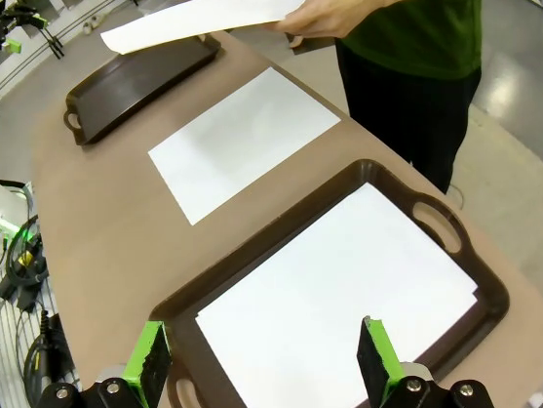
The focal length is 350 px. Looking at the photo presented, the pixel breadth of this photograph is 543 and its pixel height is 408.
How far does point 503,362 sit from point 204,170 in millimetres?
526

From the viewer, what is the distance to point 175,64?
0.779 m

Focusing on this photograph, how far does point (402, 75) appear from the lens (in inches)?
25.60

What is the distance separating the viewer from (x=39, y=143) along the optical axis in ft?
2.650

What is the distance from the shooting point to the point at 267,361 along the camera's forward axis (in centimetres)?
39.3

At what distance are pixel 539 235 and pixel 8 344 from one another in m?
1.861

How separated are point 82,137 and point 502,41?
230.9cm

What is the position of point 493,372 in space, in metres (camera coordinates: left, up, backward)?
(-0.261, -0.191, -0.318)

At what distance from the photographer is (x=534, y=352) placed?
0.311 metres

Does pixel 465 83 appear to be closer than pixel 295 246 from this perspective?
No

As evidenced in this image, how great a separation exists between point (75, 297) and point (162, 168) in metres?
0.277

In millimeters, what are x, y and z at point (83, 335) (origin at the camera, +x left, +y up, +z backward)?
(303, -209, -483)

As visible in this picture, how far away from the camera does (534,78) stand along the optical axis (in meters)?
1.518

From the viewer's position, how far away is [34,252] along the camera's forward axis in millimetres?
768

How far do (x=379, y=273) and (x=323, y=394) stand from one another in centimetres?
16.0

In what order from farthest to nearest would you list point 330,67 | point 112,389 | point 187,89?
point 330,67, point 187,89, point 112,389

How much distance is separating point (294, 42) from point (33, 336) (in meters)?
2.091

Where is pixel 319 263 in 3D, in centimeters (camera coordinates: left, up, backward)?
(-6.1, -7.5, -44.2)

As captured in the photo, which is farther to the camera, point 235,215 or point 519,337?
point 235,215

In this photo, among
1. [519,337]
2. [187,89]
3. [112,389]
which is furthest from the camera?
[187,89]

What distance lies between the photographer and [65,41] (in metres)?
3.653

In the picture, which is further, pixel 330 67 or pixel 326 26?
pixel 330 67

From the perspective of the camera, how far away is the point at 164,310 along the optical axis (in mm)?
445
